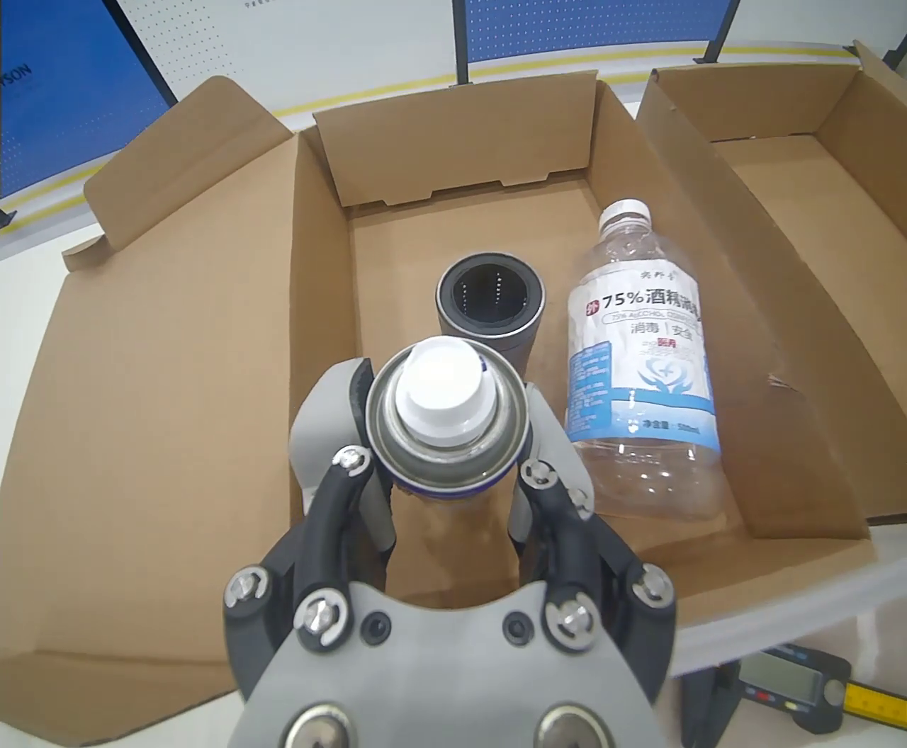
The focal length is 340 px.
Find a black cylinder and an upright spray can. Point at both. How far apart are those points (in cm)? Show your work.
Black cylinder: at (489, 304), depth ≈ 17.1 cm
Upright spray can: at (440, 387), depth ≈ 8.7 cm
Offset across the image ≈ 4.8 cm
Depth offset = 17.1 - 8.7 = 8.4 cm
Straight-line distance = sqrt(offset across the image^2 + depth offset^2) = sqrt(4.8^2 + 8.4^2) = 9.7 cm
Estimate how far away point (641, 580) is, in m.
0.070
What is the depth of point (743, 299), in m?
0.154
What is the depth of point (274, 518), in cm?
13.1
